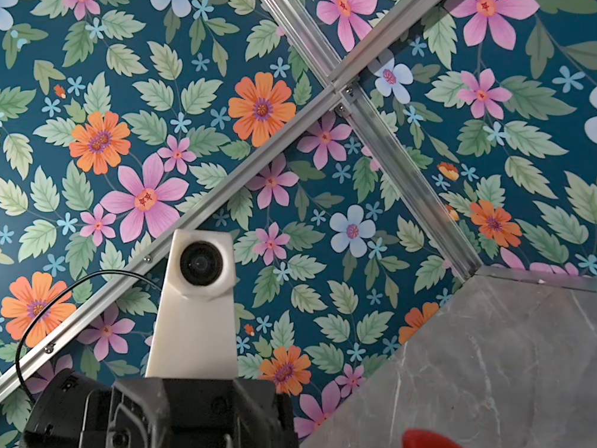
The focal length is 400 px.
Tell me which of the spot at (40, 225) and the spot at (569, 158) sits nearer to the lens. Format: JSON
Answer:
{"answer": "spot at (569, 158)"}
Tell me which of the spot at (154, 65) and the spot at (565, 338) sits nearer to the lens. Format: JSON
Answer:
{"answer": "spot at (565, 338)"}
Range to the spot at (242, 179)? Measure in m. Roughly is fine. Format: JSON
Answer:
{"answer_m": 0.68}
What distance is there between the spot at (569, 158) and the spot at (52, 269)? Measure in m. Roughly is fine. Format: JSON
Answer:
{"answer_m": 0.74}
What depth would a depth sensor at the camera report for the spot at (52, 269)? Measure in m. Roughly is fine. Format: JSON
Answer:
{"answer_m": 0.62}
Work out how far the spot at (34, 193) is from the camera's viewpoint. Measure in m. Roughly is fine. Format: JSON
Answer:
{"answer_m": 0.61}
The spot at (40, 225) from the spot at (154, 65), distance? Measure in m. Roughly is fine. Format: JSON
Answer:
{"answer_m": 0.32}
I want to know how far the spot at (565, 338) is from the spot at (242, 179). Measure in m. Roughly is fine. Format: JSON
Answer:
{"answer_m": 0.47}
